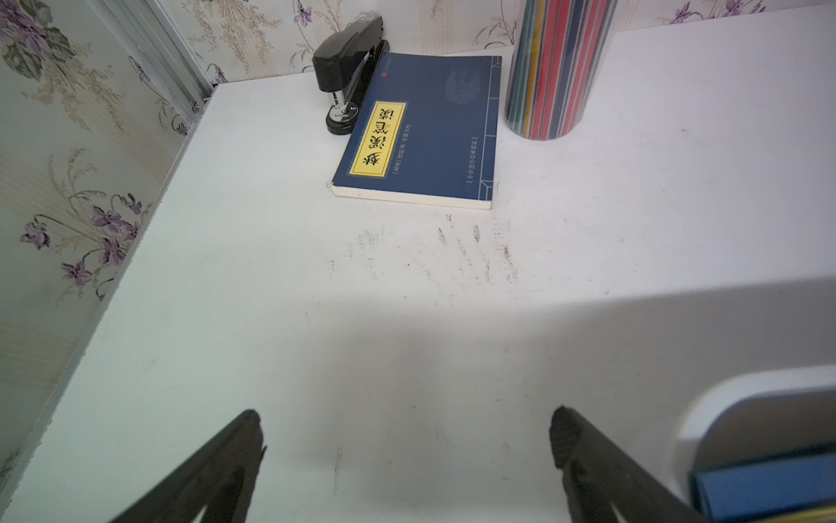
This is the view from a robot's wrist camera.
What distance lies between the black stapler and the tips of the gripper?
Estimated at 0.272 meters.
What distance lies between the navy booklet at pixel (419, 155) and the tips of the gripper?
Estimated at 0.200 meters.
